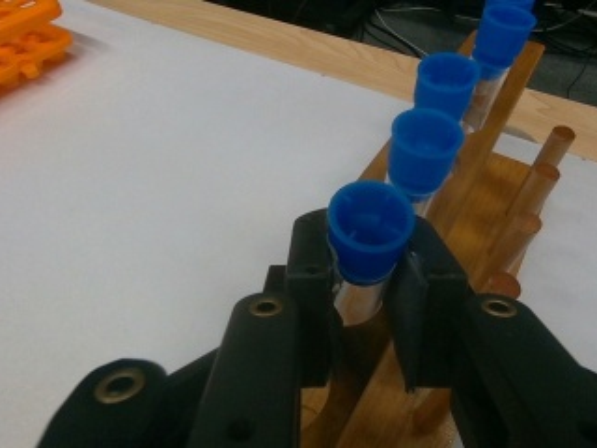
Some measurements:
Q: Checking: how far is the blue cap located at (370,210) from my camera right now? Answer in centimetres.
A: 7.4 centimetres.
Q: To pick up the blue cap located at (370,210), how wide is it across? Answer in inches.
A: 0.6 inches.
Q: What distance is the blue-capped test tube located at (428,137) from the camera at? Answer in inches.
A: 3.1 inches.
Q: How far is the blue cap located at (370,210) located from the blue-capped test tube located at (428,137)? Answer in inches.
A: 0.8 inches.
